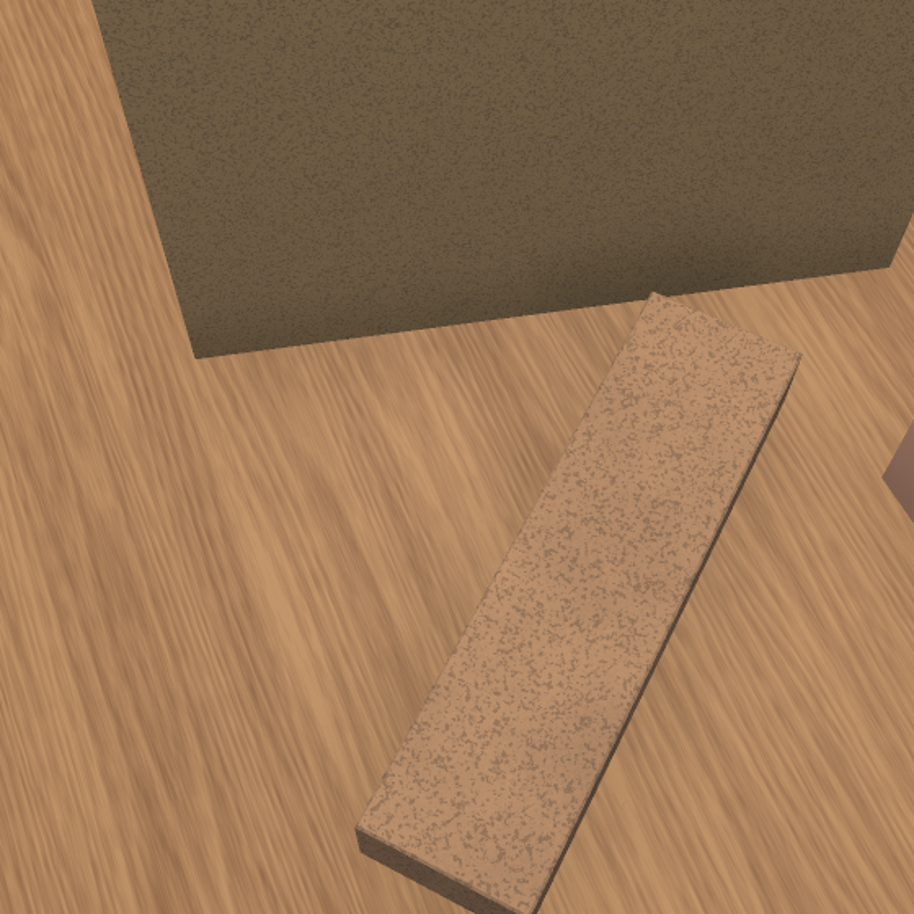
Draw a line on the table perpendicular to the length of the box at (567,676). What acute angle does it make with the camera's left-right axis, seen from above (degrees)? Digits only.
27

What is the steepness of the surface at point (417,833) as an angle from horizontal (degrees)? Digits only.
0

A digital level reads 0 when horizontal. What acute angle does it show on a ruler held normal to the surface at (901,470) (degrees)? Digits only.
0

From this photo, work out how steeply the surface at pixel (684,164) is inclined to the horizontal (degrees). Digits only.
90

